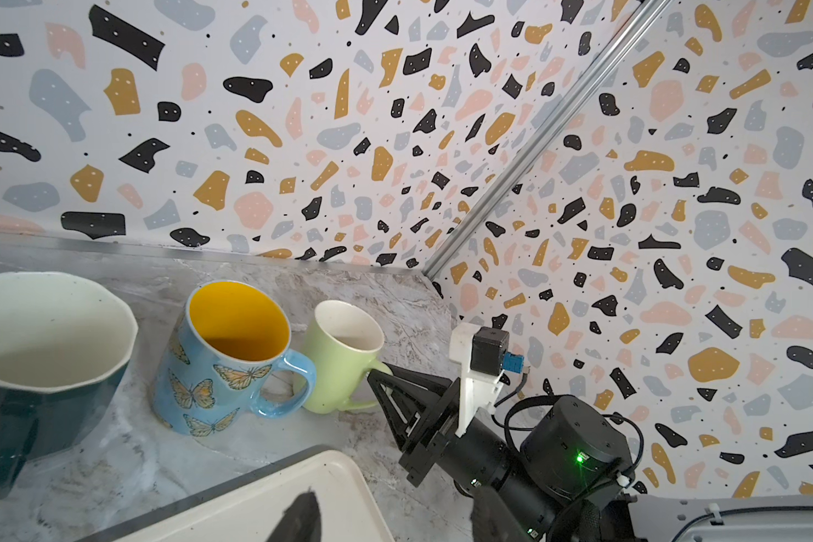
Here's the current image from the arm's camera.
The side offset from the fingertips to the mug at (37, 333) works out to 240 millimetres left.
The gripper's remaining advance to be level with the mug at (37, 333) is 156 millimetres.
